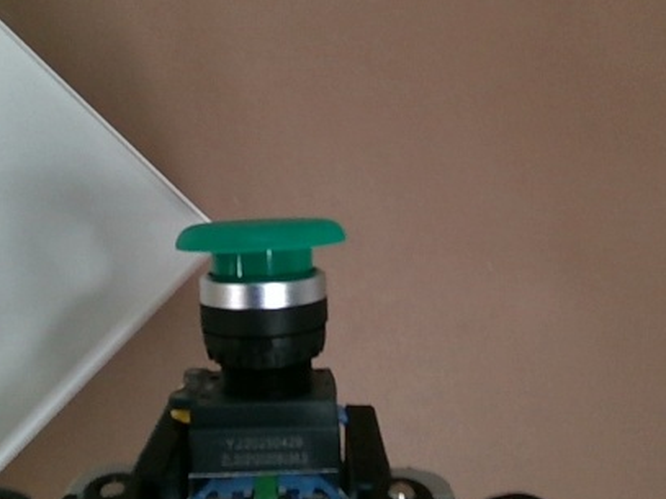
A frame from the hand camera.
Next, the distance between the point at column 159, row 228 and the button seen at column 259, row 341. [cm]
19.7 centimeters.
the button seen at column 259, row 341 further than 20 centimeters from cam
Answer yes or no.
No.
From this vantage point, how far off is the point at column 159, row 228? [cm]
31.4 centimeters.
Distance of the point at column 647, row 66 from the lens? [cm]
41.9 centimeters.
